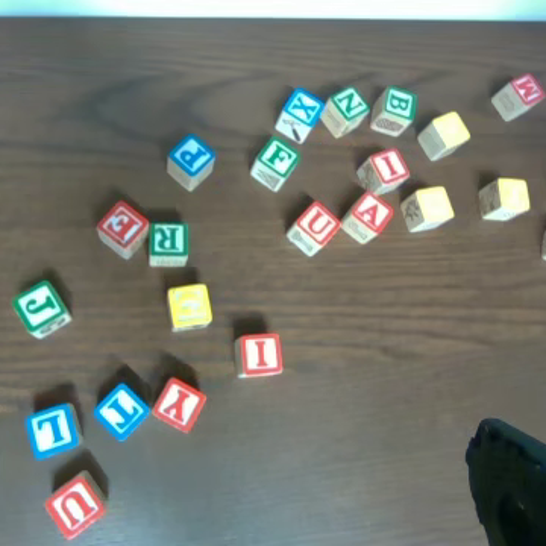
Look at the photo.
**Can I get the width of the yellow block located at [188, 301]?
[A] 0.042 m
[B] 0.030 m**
B

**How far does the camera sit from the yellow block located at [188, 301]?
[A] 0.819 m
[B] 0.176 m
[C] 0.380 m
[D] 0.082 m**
C

